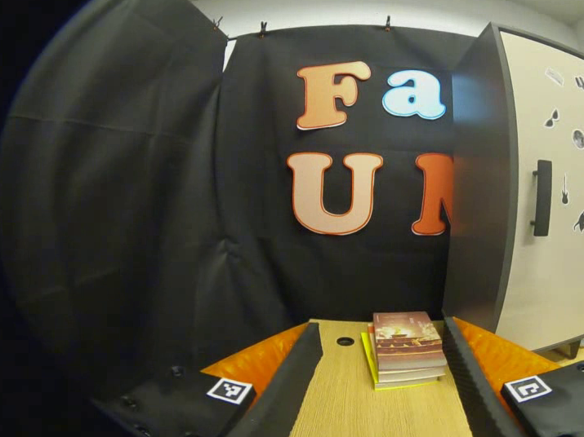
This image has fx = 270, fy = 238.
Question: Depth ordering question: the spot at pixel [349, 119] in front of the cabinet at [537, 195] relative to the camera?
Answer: No.

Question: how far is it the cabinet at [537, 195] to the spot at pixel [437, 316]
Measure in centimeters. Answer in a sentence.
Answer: As the crow flies, the cabinet at [537, 195] to the spot at pixel [437, 316] is 76.1 centimeters.

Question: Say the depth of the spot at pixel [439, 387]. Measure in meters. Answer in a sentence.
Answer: Along the camera's viewing axis, the spot at pixel [439, 387] is 0.455 meters out.

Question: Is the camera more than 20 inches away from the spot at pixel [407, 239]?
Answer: Yes.

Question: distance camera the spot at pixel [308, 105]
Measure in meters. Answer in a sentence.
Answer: The distance from the camera to the spot at pixel [308, 105] is 0.911 meters.

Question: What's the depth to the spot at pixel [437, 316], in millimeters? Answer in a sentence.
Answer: The spot at pixel [437, 316] is at a depth of 833 millimeters.

